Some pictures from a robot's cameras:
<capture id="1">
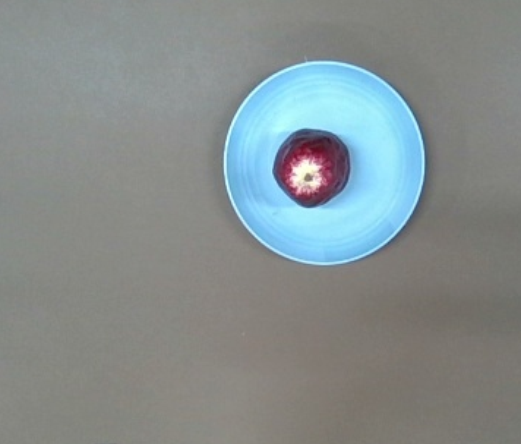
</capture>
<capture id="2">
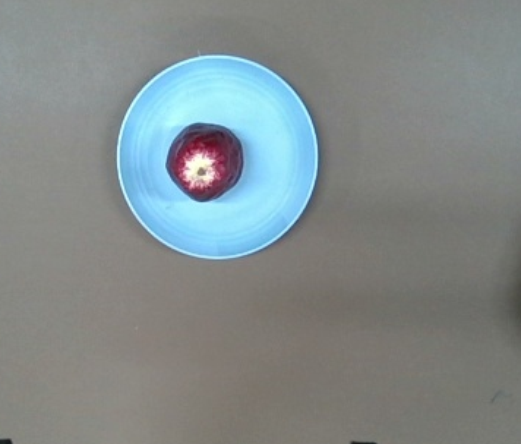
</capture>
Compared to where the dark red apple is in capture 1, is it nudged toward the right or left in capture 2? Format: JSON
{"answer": "left"}

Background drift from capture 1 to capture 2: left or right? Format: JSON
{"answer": "left"}

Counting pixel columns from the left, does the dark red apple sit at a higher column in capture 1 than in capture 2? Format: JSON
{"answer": "yes"}

